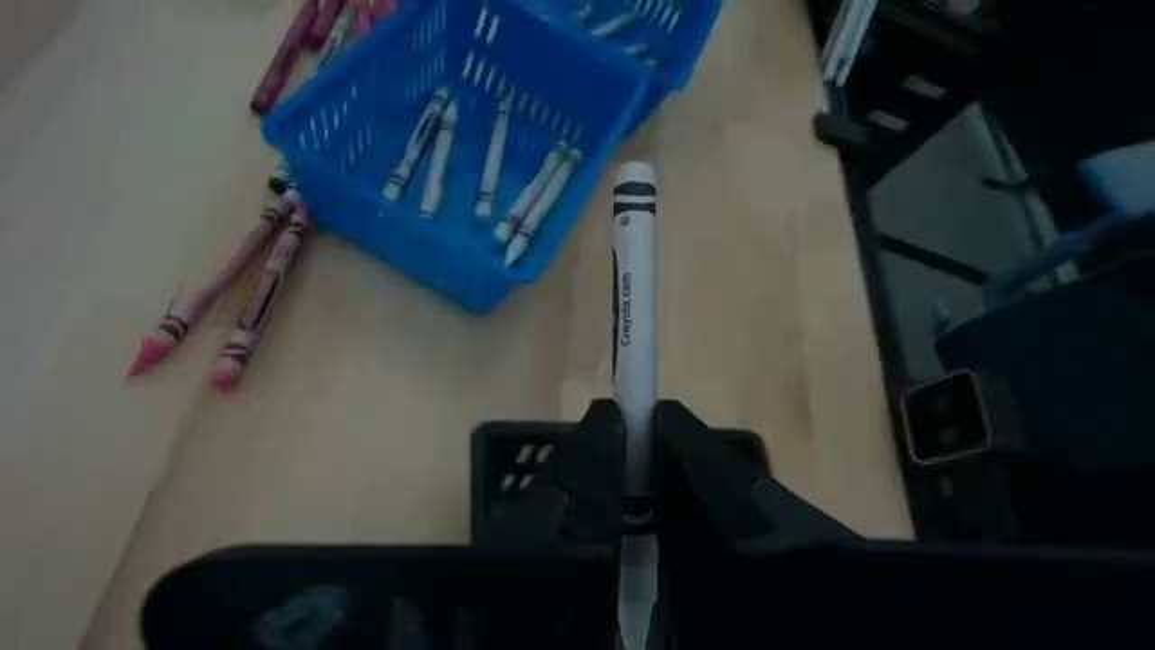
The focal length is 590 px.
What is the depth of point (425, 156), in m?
0.294
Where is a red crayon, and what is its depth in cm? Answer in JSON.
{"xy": [291, 47], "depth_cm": 29.3}
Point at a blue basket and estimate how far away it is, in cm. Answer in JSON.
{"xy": [338, 129], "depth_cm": 24.4}
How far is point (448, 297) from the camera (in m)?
0.261
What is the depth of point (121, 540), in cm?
18.5
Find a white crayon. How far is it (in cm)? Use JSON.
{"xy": [435, 183], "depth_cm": 28.0}
